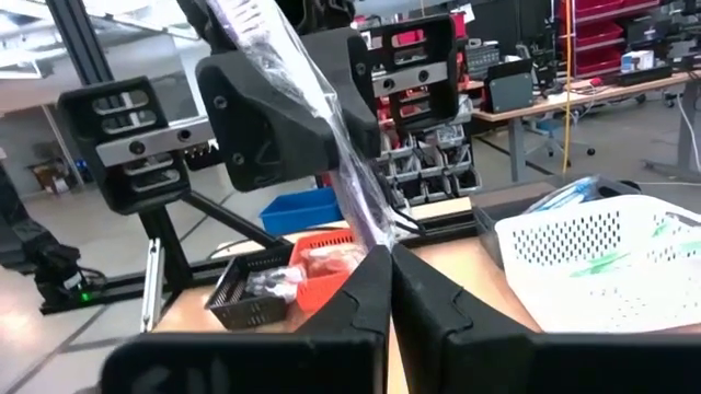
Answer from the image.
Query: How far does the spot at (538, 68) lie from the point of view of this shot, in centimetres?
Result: Roughly 222.7 cm.
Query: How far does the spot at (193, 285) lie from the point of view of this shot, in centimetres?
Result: Roughly 64.2 cm.
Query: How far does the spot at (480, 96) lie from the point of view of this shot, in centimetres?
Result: Roughly 212.3 cm.
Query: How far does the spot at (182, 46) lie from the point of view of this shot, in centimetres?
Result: Roughly 432.2 cm.
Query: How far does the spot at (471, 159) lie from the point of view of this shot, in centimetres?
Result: Roughly 217.6 cm.
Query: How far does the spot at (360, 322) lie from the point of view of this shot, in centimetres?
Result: Roughly 6.0 cm.
